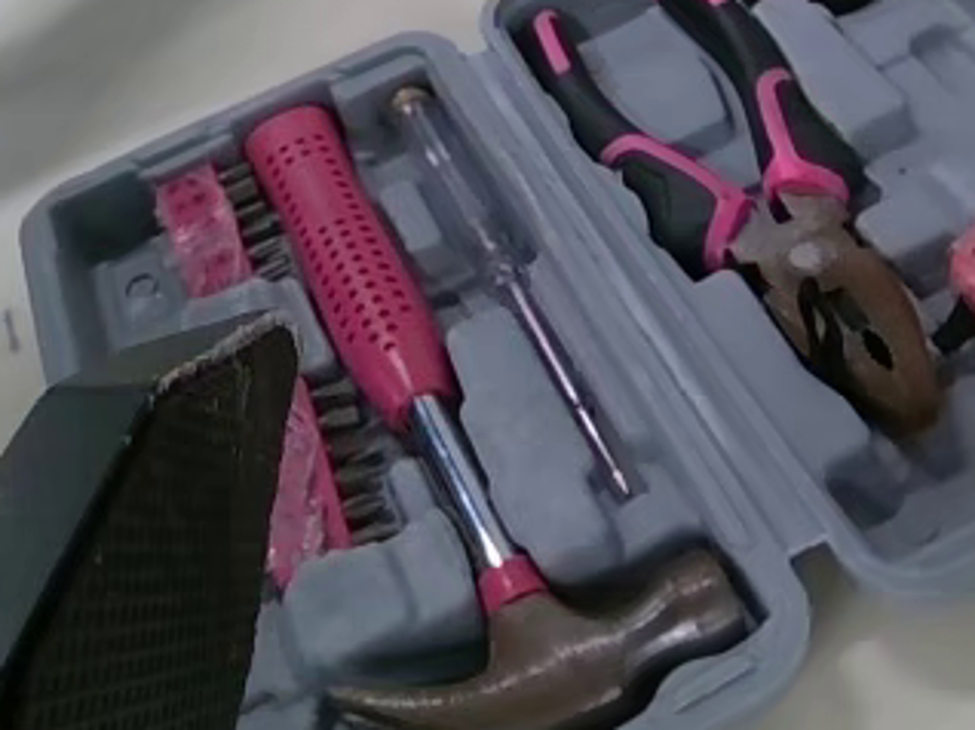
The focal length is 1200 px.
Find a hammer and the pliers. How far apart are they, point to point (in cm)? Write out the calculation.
Hammer: pixel (568, 676), depth ≈ 20.6 cm
Pliers: pixel (838, 302), depth ≈ 24.8 cm
Difference in the image plane ≈ 8.3 cm
Depth difference = 24.8 - 20.6 = 4.2 cm
Distance = √(difference in the image plane² + depth difference²) = √(8.3² + 4.2²) = 9.3 cm
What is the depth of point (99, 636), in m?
0.063
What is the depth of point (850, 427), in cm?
23.3
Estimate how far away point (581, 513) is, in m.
0.230
